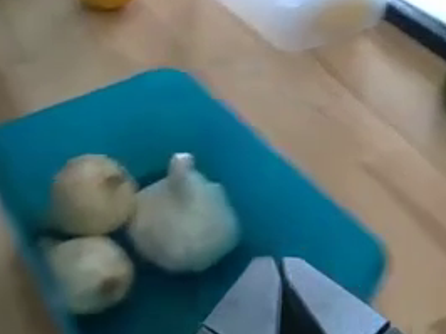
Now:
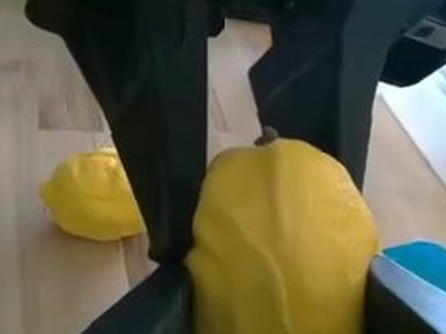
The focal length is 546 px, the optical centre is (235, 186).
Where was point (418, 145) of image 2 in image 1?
[235, 12]
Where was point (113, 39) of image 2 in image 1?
moved
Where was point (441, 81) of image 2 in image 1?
out of view
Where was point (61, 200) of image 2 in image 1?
out of view
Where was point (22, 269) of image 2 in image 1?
out of view
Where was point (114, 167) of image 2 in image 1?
out of view
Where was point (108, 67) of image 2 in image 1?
moved
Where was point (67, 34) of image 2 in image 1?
moved
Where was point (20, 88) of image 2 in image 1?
out of view
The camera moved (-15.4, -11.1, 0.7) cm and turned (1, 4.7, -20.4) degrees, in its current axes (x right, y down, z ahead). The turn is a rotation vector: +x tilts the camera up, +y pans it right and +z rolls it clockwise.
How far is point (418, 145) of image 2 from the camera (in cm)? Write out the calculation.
In image 1: (235, 12)
Lens distortion: small
With the camera's turn undone = (235, 12) rotated by (-1, -4.7, 20.4) degrees = (250, 25)
Shift in x = 250 - 418 = -168 px
Pixels from centre = 250 - 235 = 15 px
Depth = (focal length · move right - pixels from centre · move ahead) / shift = (546 · (-15.4) - 15 · 0.7) / (-168) = (-8408.4 - 10.5) / (-168) = -8418.9 / (-168) = 50.1 cm
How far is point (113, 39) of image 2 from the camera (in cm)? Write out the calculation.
In image 1: it moved, so can't triangulate
Depth ≈ 12.2 cm
